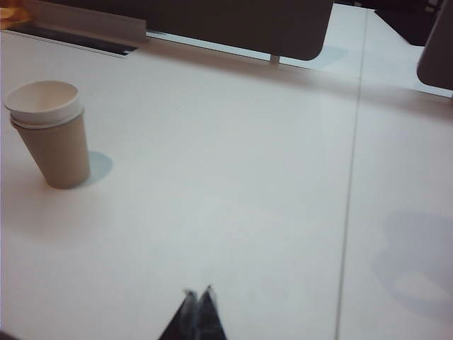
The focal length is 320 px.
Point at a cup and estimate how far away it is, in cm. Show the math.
Pixel: (61, 163)
Opposite edges: (35, 82), (73, 186)
Size in the image = √((73 - 35)² + (186 - 82)²) = 111 px
Physical size ≈ 13.0 cm
Distance = focal length · physical size / size in the image = 320 · 13.0 / 111 = 37.5 cm
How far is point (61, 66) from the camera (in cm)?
67.2
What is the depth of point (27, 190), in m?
0.399
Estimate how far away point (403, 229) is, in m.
0.394
